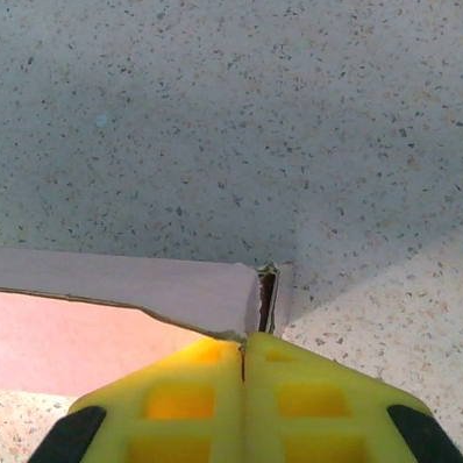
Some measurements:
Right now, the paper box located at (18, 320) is 50 mm from the gripper tips.
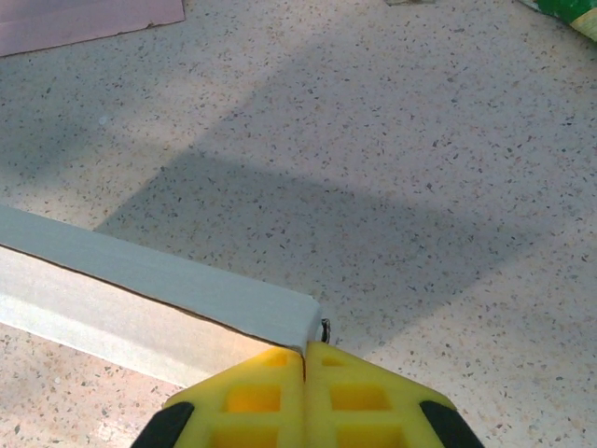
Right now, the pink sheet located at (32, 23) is 390 mm from the gripper tips.
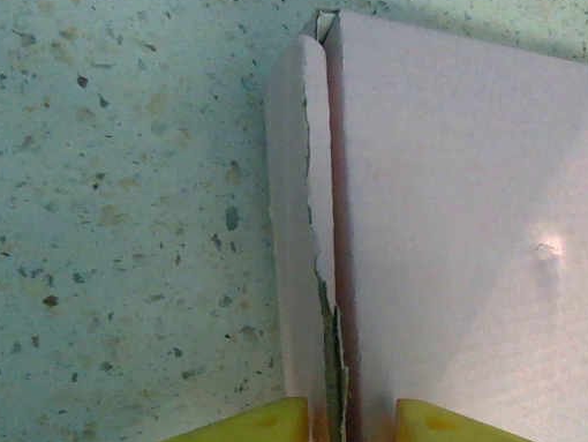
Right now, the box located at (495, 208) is 61 mm from the gripper tips.
